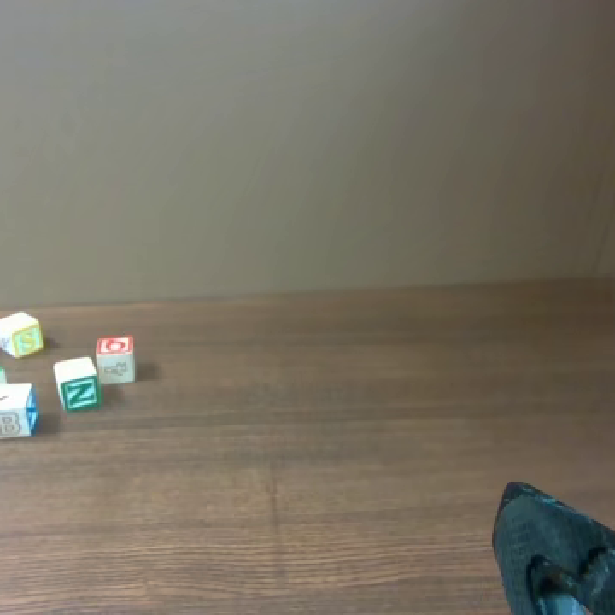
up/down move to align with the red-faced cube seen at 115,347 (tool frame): down by 16cm
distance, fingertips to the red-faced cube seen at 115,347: 39cm
